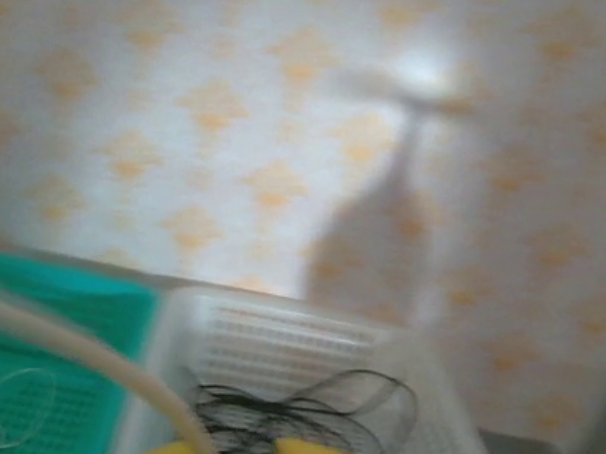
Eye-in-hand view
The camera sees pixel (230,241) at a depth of 23.1 inches.
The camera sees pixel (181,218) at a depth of 22.7 inches.
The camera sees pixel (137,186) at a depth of 22.3 inches.
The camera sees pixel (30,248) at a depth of 23.0 inches.
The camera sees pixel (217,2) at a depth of 20.1 inches.
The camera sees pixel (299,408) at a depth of 23.2 inches.
